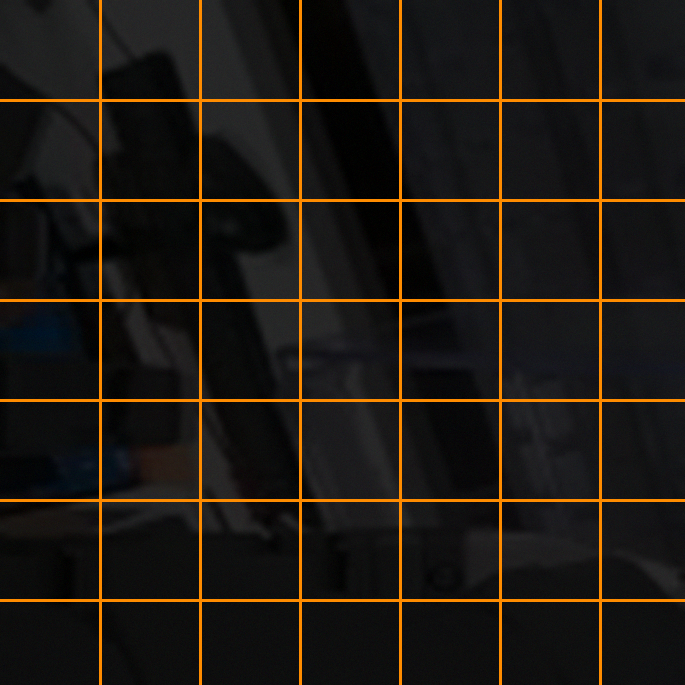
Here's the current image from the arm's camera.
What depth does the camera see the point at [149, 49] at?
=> The depth is 71.5 centimeters.
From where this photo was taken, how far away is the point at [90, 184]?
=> 105.4 centimeters, roughly.
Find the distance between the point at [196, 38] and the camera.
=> It's 62.1 centimeters away.
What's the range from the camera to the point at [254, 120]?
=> The depth is 58.3 centimeters.
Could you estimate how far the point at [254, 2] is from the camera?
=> I'd estimate 57.8 centimeters.
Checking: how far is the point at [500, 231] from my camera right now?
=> 26.3 centimeters.
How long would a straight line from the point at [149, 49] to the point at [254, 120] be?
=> About 17.9 centimeters apart.
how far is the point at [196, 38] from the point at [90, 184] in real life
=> 46.3 centimeters
